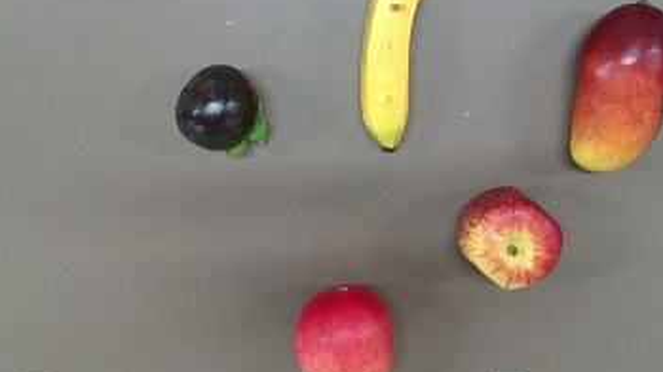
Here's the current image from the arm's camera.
From where this photo was taken, how far away is the red apple at pixel (510, 238)?
A. 10.5 inches B. 37.8 inches C. 19.9 inches D. 71.7 inches
Answer: C.
How wide must the gripper open to fit around the dark purple fruit?
A. 2.4 inches B. 1.2 inches
Answer: A.
Is the red apple at pixel (510, 238)'s width bigger than 1 inch?
A. Yes B. No
Answer: A.
So how far away from us is the pomegranate in this picture?
A. 29.3 inches B. 14.5 inches C. 20.6 inches
Answer: C.
